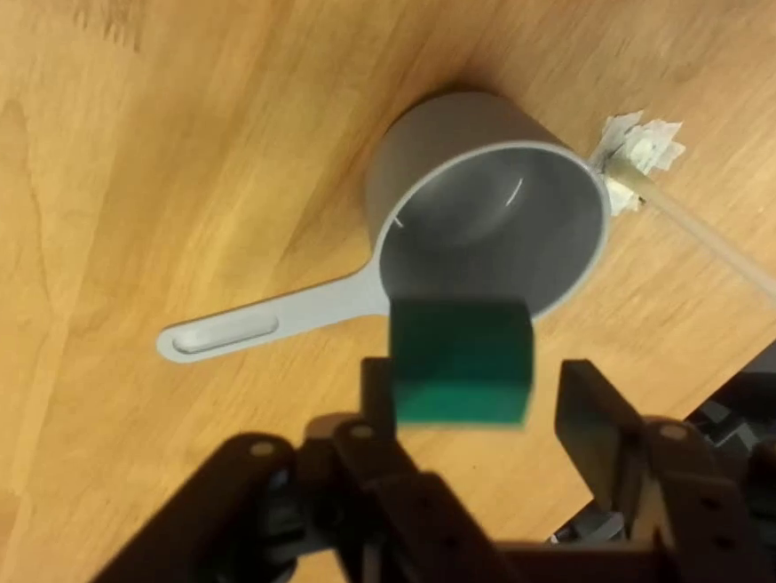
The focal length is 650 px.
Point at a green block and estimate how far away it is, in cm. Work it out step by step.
Position in the image: (458, 340)
Opposite edges: (392, 363), (533, 365)
Apparent size = sqrt((533 - 392)^2 + (365 - 363)^2) = 141 px
True size: about 3.5 cm
Distance from the camera = focal length * true size / apparent size = 650 * 3.5 / 141 = 16.1 cm
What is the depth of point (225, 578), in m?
0.095
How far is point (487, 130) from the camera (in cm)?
21.5
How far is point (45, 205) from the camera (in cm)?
25.8
